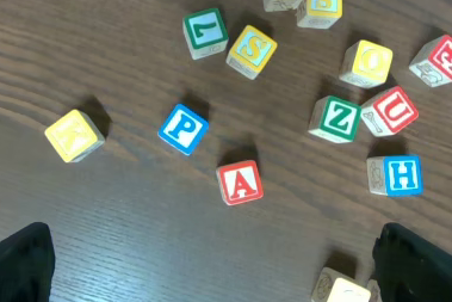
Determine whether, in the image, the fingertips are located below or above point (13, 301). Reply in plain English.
The fingertips appear above point (13, 301) in the image.
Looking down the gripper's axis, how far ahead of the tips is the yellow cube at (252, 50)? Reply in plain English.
9.2 inches ahead.
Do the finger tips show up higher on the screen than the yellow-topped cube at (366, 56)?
No.
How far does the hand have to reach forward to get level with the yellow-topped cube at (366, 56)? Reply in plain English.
9.3 inches ahead.
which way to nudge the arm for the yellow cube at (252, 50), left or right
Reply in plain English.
Hmm, right.
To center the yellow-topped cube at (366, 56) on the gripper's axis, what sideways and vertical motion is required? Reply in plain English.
Move 5.1 inches right and 1.2 inches down.
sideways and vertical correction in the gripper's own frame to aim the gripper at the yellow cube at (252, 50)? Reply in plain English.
Move the gripper 1.3 inches right and 0.9 inches down.
